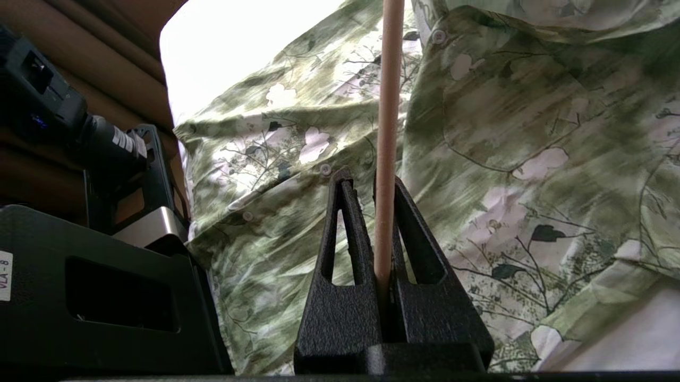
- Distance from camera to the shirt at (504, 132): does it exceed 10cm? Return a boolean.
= True
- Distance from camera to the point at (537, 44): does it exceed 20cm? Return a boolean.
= True
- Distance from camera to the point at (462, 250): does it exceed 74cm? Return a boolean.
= False
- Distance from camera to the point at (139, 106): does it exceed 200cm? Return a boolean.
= False
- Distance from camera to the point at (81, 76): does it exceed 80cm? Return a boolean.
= True
